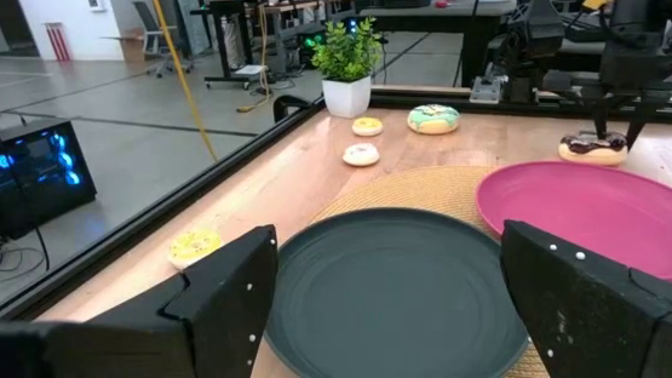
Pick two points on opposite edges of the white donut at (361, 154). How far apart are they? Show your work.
Physical size: about 4.7 cm
Edges: (344, 154), (378, 154)
Apparent size = 378 - 344 = 34 px
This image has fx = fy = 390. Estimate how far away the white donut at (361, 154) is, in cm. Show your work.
Depth = focal length * physical size / apparent size = 390 * 4.7 / 34 = 53.9 cm
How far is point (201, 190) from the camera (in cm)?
48.6
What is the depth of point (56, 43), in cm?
534.5
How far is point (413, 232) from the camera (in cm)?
36.0
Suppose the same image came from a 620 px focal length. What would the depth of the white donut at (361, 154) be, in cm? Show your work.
Depth = focal length * physical size / apparent size = 620 * 4.7 / 34 = 85.7 cm
